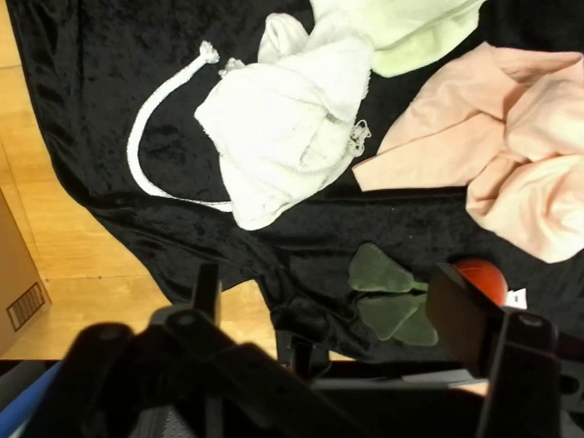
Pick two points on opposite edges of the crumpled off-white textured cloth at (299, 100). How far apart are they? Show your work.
Physical size ≈ 22.4 cm
Edges: (221, 176), (367, 34)
Size in pixels = √((367 − 221)² + (176 − 34)²) = 204 px
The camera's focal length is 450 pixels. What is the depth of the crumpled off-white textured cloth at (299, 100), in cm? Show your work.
Distance from the camera = focal length × physical size ÷ size in pixels = 450 × 22.4 ÷ 204 = 49.4 cm
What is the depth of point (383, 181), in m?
0.543
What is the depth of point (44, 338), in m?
0.727
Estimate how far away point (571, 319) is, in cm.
57.9
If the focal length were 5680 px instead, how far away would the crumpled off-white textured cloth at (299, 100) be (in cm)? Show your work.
Distance from the camera = focal length × physical size ÷ size in pixels = 5680 × 22.4 ÷ 204 = 623.7 cm
